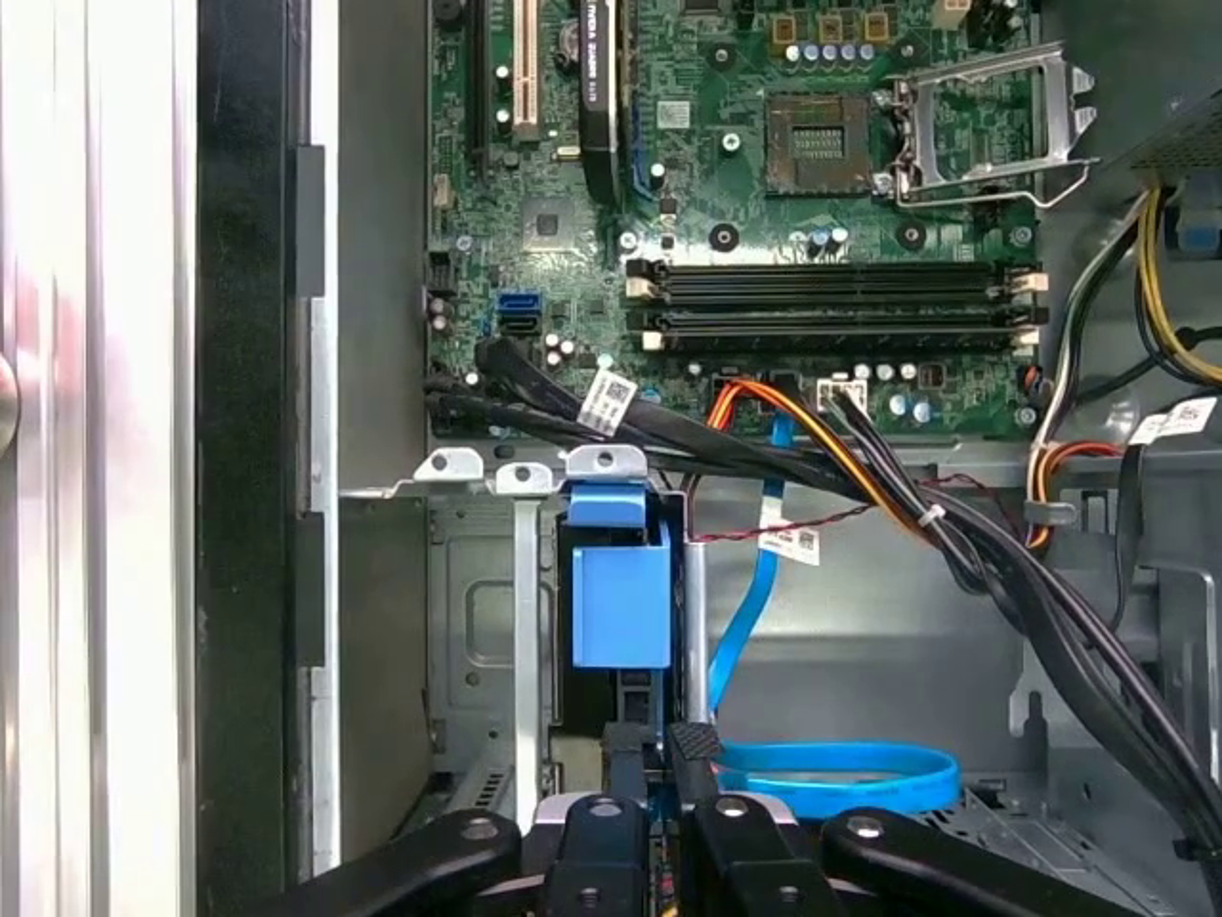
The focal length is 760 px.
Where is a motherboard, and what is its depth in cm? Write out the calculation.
Position in the image: (669, 205)
Endpoints: (432, 218), (1035, 218)
Size in pixels = 1035 − 432 = 603 px
Physical size ≈ 24.3 cm
Distance = focal length × physical size ÷ size in pixels = 760 × 24.3 ÷ 603 = 30.6 cm
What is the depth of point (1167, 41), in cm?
23.8
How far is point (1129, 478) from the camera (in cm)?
23.3
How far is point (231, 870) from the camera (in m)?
0.149
